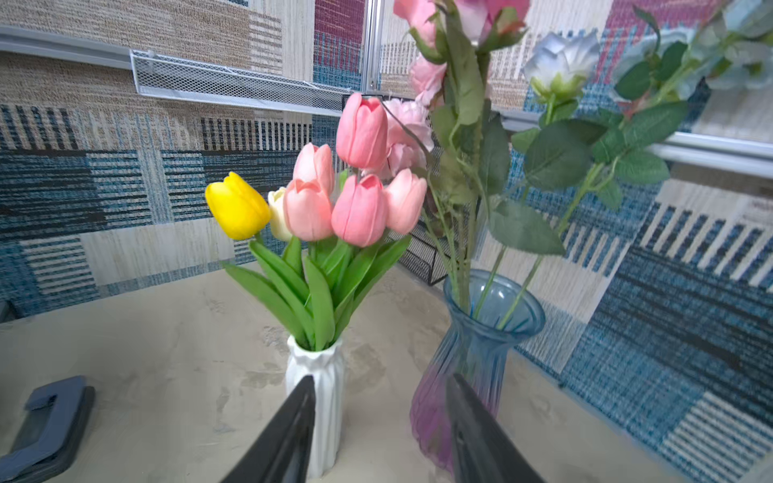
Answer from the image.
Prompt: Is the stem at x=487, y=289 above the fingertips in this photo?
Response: yes

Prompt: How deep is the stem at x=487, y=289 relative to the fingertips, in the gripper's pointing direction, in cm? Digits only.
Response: 20.2

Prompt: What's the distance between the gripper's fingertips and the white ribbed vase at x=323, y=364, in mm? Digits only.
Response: 176

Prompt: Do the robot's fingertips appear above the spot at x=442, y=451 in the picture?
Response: yes

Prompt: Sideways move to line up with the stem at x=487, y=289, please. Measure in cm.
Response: 12.3 right

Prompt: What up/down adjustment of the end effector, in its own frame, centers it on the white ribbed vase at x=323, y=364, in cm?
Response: 12.2 down

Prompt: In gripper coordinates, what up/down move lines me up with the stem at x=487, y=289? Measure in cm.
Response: 10.6 down

